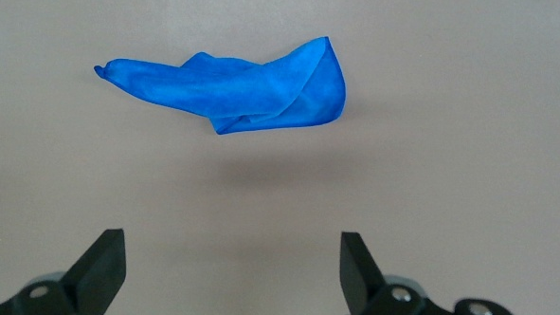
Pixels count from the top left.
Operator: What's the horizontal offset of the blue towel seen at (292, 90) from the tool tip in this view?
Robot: Approximately 58 millimetres right.
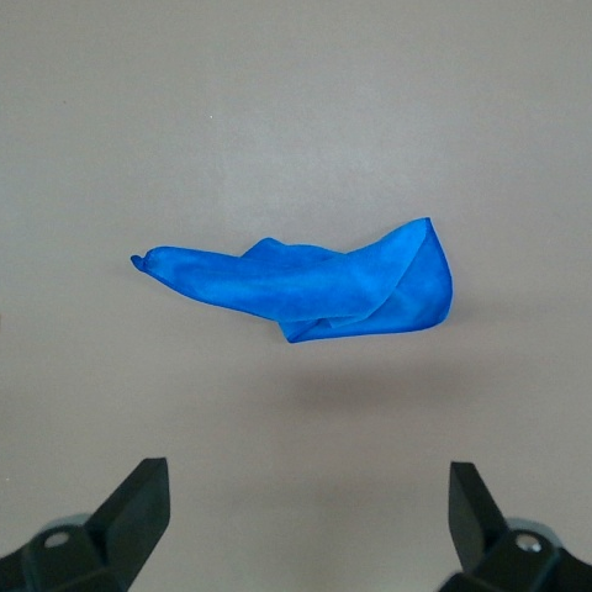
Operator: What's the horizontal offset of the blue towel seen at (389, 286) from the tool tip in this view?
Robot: Approximately 61 millimetres right.
